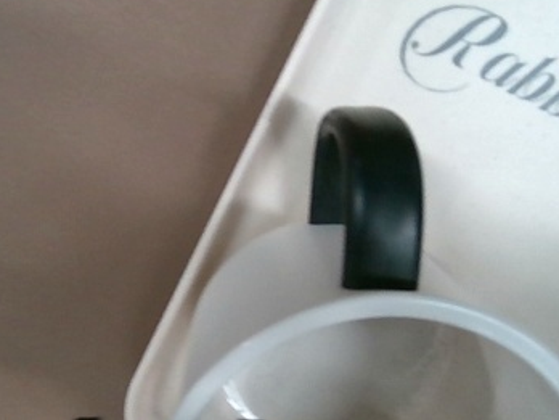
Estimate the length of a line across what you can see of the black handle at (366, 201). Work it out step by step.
Physical span ≈ 4.0 cm
Opposite edges: (366, 108), (366, 290)
Span in the image = 290 − 108 = 182 px
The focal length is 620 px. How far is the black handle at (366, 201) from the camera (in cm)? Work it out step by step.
Distance = focal length × physical span / span in the image = 620 × 4.0 / 182 = 13.6 cm
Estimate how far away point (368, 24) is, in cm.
18.4
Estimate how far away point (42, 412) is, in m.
0.226
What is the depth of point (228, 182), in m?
0.191
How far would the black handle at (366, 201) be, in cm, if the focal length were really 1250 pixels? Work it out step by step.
Distance = focal length × physical span / span in the image = 1250 × 4.0 / 182 = 27.5 cm
